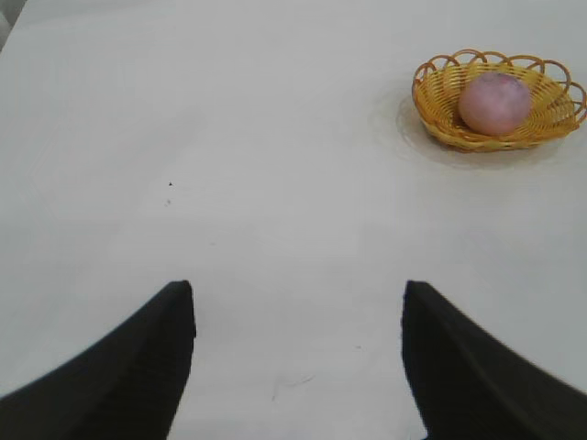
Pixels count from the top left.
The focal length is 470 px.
Determine whether the peach near (x=494, y=103) is narrower than 2cm. (Y/N)
N

